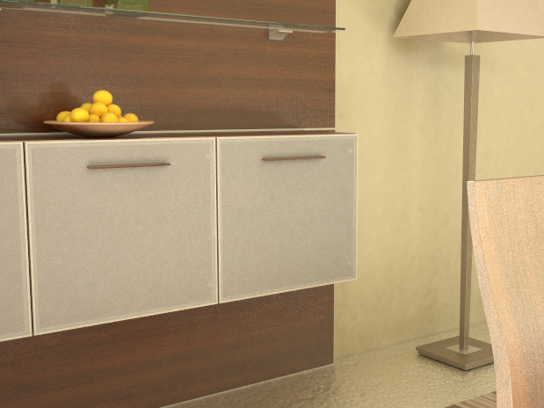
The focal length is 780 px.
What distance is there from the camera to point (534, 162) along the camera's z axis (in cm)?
415

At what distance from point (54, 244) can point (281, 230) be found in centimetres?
81

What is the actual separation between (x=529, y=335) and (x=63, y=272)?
58.7 inches

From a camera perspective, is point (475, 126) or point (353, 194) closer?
point (353, 194)

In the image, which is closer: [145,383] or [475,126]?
[145,383]

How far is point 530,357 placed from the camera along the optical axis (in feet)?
4.37

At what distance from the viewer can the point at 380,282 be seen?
3610mm

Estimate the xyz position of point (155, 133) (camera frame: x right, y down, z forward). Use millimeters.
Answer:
(-416, -255, 2867)

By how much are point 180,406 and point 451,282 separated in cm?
157

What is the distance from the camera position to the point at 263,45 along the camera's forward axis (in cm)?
308

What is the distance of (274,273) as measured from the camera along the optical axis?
2.80 meters

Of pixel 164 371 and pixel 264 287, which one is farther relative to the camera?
pixel 164 371

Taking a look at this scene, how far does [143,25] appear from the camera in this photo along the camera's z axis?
280 centimetres

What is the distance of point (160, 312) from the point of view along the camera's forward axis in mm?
2566

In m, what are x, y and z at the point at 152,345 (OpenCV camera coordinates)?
(-0.44, 0.53, 2.95)

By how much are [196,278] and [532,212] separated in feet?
4.71

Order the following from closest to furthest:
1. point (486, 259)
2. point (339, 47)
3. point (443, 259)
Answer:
1. point (486, 259)
2. point (339, 47)
3. point (443, 259)

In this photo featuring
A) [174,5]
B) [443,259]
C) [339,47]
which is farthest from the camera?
[443,259]

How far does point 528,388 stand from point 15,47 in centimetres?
196

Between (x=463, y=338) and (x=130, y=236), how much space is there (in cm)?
173

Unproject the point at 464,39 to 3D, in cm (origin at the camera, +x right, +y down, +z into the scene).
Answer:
(92, -79, 365)

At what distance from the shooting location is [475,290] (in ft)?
13.1

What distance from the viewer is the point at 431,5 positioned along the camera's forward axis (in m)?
3.25
